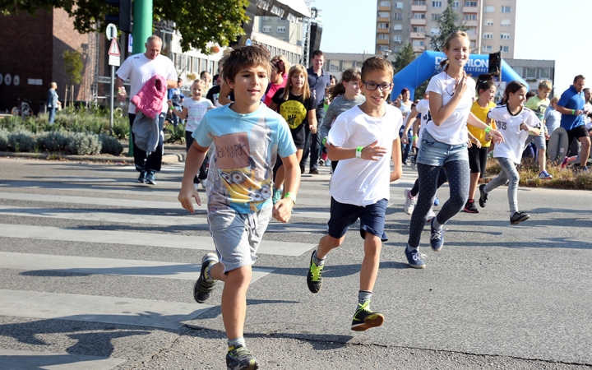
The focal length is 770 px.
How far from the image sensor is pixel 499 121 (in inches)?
363

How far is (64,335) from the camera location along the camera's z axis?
4.27m

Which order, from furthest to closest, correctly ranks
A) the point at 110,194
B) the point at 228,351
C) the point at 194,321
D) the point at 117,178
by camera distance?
the point at 117,178 → the point at 110,194 → the point at 194,321 → the point at 228,351

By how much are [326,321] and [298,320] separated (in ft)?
0.57

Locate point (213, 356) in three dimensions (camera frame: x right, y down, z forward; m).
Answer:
(-0.42, 0.88, 3.97)

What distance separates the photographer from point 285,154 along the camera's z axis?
413 centimetres

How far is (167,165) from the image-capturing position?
15.2 m

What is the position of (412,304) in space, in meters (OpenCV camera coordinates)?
(0.77, 0.79, 5.11)

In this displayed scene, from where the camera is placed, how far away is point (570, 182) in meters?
13.9

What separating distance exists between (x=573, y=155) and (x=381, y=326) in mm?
13772

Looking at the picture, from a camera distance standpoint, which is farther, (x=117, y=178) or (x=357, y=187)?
(x=117, y=178)

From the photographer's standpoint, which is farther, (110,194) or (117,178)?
(117,178)

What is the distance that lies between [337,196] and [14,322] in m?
2.10

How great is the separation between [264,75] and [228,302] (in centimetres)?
118

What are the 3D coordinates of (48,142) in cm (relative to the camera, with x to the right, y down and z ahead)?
(-513, -88, 1603)

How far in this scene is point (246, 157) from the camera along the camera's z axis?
159 inches

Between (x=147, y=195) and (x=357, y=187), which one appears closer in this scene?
(x=357, y=187)

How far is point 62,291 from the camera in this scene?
207 inches

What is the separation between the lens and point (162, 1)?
21547mm

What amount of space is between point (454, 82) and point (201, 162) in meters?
2.80

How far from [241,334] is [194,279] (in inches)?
79.2

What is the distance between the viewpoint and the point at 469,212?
9984 millimetres

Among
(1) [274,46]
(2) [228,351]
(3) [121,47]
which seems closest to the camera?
(2) [228,351]
